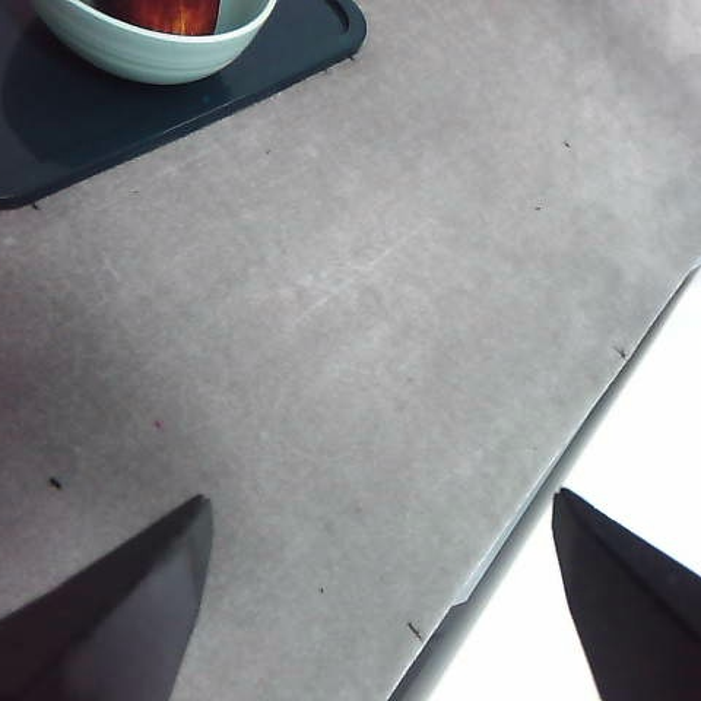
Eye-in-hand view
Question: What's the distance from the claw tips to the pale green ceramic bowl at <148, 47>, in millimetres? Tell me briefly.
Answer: That's about 250 millimeters.

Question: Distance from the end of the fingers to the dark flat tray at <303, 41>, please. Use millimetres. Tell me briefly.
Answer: It measures 346 millimeters.

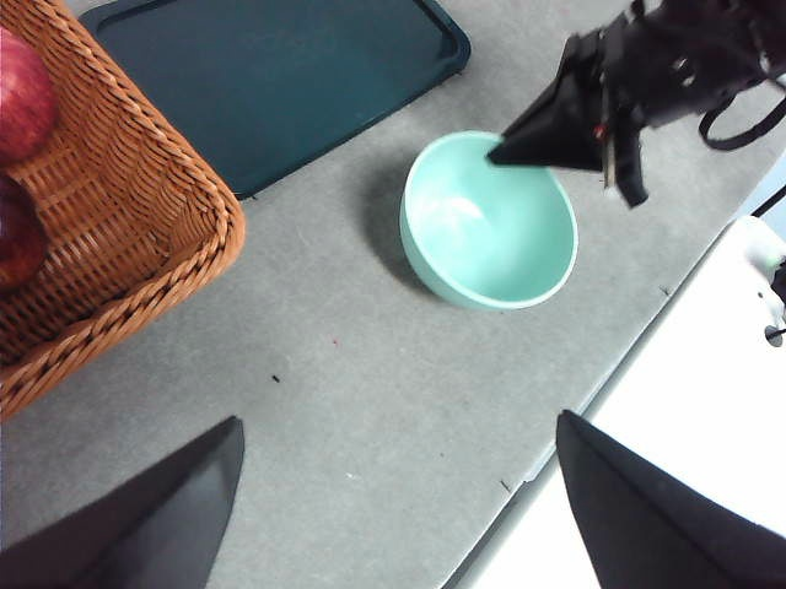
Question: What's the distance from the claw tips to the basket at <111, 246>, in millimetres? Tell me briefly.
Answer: That's about 265 millimeters.

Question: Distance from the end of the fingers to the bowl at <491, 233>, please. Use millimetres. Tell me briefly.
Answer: It measures 310 millimeters.

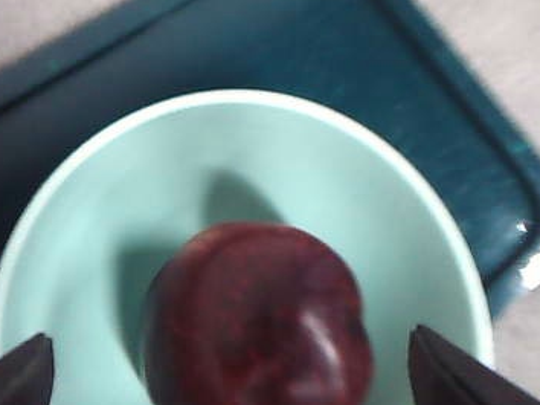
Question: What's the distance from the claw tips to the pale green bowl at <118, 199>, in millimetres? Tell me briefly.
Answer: That's about 90 millimeters.

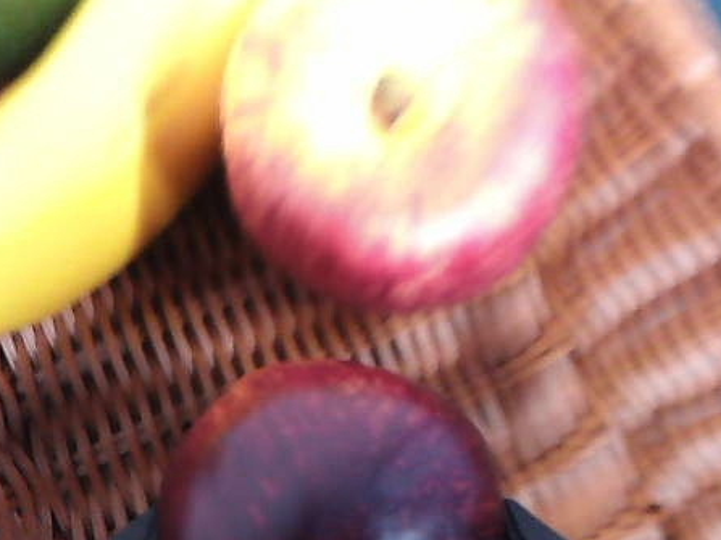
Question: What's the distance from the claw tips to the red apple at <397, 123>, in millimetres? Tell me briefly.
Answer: That's about 69 millimeters.

